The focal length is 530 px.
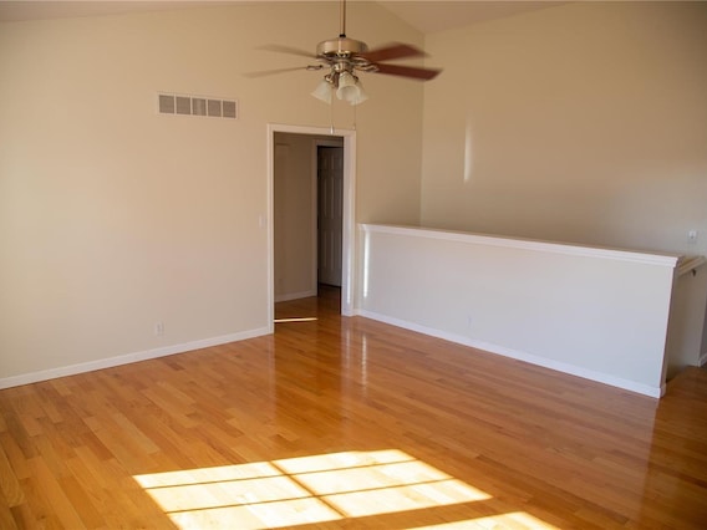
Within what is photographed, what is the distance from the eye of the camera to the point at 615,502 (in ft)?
8.94

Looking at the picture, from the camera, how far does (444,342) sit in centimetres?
534

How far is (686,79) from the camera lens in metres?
4.65

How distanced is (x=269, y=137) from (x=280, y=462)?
3.31 metres

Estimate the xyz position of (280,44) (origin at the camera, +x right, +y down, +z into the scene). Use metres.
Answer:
(-0.72, -2.17, 5.22)

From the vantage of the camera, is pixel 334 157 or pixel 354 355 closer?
pixel 354 355

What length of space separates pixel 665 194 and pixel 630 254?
1197 mm

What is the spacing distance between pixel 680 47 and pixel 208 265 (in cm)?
464

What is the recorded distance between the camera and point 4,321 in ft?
13.0

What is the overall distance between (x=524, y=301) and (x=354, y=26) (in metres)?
3.46

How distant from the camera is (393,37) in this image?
6210 mm

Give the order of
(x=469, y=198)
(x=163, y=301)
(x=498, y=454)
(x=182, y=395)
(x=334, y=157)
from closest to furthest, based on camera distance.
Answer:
1. (x=498, y=454)
2. (x=182, y=395)
3. (x=163, y=301)
4. (x=469, y=198)
5. (x=334, y=157)

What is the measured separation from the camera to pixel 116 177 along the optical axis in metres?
4.38

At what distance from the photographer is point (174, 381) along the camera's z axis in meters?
4.23

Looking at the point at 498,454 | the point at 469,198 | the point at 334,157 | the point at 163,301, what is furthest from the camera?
the point at 334,157

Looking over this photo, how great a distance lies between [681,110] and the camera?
4705mm

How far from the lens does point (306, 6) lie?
17.7 ft

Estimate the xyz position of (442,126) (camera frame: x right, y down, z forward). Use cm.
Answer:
(110, -171, 657)

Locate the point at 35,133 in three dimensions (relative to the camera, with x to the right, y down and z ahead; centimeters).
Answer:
(-238, -98, 394)

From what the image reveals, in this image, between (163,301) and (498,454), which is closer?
(498,454)

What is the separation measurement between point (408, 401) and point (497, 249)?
70.8 inches

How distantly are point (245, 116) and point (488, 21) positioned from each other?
118 inches

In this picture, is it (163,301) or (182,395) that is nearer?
(182,395)
